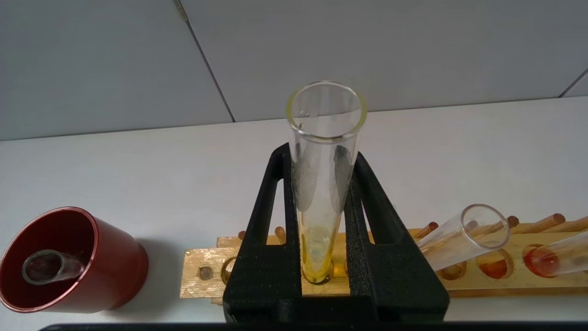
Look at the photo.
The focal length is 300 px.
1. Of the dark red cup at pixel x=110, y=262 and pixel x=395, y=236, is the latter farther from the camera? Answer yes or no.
no
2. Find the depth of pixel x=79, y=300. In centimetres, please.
I'd say 23.3 cm.
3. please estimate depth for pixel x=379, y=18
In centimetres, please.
Approximately 25.6 cm.
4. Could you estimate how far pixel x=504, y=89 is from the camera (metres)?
Somewhere near 0.339 m.
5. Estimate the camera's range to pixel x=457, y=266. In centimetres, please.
Pixel x=457, y=266 sits about 20.1 cm away.
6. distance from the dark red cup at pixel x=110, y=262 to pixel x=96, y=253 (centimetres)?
roughly 1.8 cm
